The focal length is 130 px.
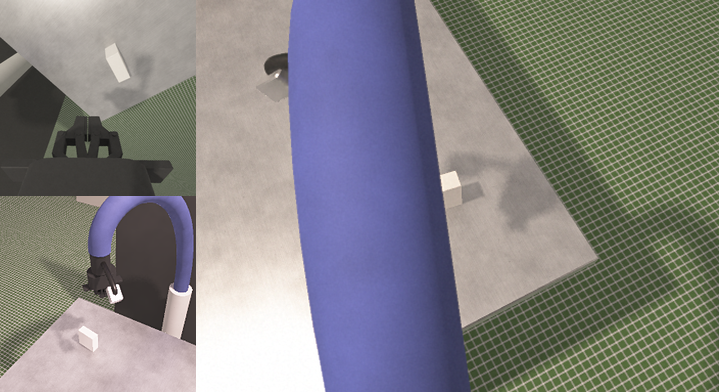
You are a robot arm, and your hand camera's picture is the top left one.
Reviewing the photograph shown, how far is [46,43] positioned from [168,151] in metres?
1.994

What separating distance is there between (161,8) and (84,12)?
151mm

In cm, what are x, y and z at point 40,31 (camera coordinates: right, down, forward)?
(-13.1, -15.0, 27.6)

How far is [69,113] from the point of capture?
4.453 ft

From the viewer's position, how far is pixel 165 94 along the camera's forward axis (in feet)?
3.904

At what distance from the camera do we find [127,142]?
1671 millimetres

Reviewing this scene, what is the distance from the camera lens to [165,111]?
1320 millimetres

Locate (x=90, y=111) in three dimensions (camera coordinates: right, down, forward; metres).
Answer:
(-0.027, 0.045, 0.427)

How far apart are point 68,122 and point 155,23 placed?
1332 millimetres

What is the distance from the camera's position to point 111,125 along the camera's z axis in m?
1.469

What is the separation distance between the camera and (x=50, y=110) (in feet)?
2.443

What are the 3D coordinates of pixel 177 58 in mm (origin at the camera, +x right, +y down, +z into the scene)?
(187, -94, 316)

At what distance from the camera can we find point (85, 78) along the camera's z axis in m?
0.351

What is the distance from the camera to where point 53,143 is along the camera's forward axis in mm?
1728

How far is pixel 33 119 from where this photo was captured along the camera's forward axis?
0.618 metres
